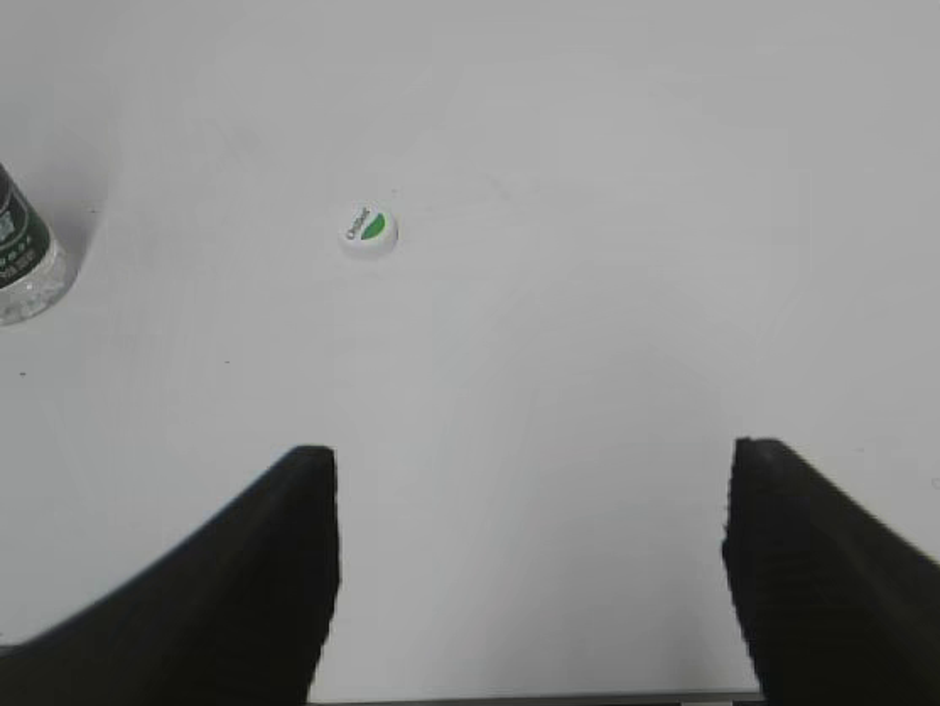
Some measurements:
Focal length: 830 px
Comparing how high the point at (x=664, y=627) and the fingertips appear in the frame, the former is lower.
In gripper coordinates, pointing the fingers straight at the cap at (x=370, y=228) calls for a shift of 0.085 m to the left and 0.065 m down.
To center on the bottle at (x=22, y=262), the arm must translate left.
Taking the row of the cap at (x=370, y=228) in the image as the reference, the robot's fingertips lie below it.
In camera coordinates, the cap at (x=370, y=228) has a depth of 0.459 m.
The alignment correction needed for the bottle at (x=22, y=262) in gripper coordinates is 0.248 m to the left and 0.067 m down.
